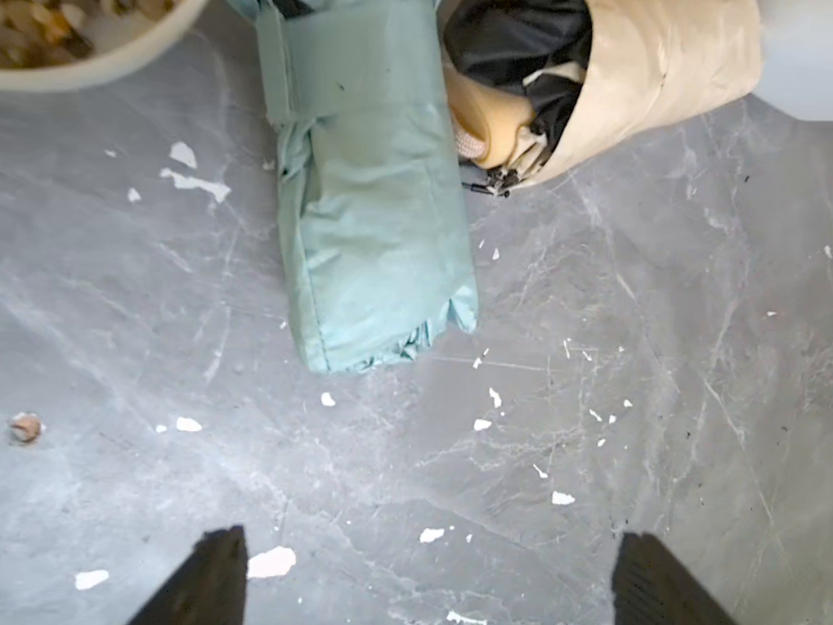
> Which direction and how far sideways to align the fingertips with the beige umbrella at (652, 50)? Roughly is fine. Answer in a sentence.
Measured left/right from the fingertips, the beige umbrella at (652, 50) sits 9 centimeters to the right.
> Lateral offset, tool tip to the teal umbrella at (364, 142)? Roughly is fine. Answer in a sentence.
In the left-right direction, the teal umbrella at (364, 142) is displaced from the claw by 2 centimeters to the left.
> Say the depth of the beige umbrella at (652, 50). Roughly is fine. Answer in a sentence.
The beige umbrella at (652, 50) sits 21 centimeters from the camera.
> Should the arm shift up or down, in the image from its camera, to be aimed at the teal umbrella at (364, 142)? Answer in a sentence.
For the fingers to point right at the teal umbrella at (364, 142), the wrist-cam view says move up.
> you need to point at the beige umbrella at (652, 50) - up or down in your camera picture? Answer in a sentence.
In the gripper's camera frame, the direction toward the beige umbrella at (652, 50) is up.
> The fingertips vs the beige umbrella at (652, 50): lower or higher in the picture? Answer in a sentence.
In the picture, the fingertips appear lower than the beige umbrella at (652, 50).
